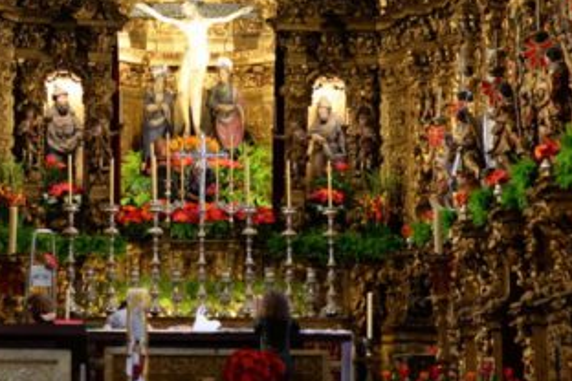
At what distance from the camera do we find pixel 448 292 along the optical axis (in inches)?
825

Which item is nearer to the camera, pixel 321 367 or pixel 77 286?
pixel 321 367

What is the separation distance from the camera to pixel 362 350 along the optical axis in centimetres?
2151

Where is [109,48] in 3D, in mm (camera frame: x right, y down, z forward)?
(-2504, -2013, 23673)

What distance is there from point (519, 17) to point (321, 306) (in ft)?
18.0

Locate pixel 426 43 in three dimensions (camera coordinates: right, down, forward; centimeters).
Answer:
(193, -204, 2327)

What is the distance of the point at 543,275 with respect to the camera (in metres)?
17.6

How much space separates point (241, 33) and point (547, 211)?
897cm

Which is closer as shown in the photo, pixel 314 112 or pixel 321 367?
pixel 321 367

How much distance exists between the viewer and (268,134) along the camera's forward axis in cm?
2397

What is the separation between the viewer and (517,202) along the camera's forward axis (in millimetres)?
17629

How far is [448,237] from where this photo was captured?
20708 millimetres

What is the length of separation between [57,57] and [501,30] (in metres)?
6.87

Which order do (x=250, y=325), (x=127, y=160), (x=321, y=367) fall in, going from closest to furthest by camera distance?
(x=321, y=367), (x=250, y=325), (x=127, y=160)

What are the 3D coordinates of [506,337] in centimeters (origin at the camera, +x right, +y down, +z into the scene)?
(251, 168, 1924)

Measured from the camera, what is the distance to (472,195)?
19.3 meters

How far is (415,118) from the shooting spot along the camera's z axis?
23316mm

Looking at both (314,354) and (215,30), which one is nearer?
(314,354)

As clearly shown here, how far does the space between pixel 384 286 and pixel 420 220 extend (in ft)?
3.86

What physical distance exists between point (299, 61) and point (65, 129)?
3508 mm

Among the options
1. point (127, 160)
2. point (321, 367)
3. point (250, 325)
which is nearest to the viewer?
point (321, 367)

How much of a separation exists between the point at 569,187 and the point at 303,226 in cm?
792

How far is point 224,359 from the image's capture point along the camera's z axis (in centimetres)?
1500
